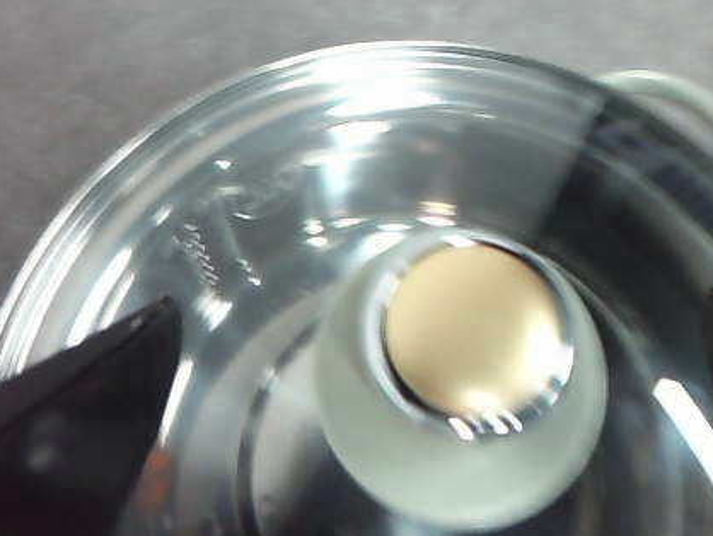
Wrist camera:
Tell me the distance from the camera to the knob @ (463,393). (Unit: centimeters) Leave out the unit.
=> 16.4
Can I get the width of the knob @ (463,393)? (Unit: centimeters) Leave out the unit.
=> 4.0
